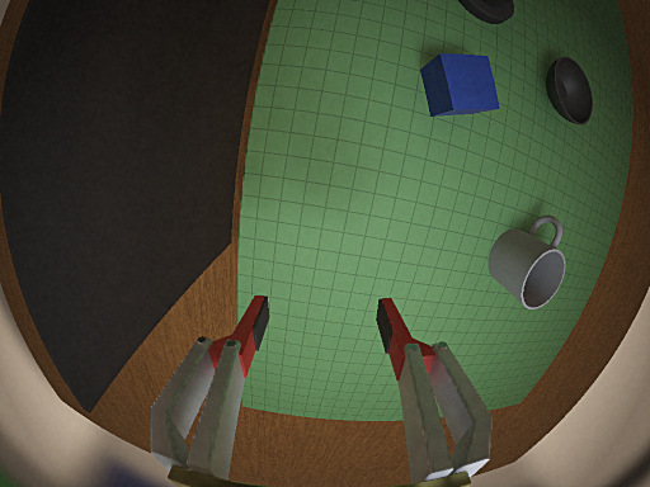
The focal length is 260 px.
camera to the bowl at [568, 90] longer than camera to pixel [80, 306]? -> No.
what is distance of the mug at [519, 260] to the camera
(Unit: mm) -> 243 mm.
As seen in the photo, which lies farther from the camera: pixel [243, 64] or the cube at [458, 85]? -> Pixel [243, 64].
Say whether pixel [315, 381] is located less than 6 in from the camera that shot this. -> No.
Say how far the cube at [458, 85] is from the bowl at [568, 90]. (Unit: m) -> 0.253 m.
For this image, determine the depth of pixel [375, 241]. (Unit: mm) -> 299 mm.
